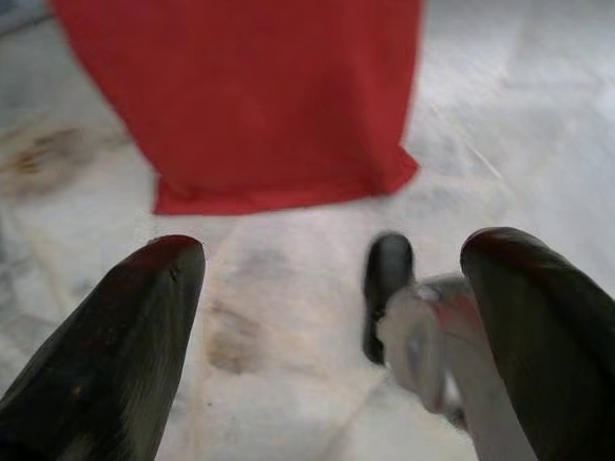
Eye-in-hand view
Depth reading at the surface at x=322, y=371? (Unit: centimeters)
65.6cm
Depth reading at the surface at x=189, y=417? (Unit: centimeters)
67.2cm
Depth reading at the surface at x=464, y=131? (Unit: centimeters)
64.6cm
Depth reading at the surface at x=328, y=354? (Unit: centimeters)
65.6cm
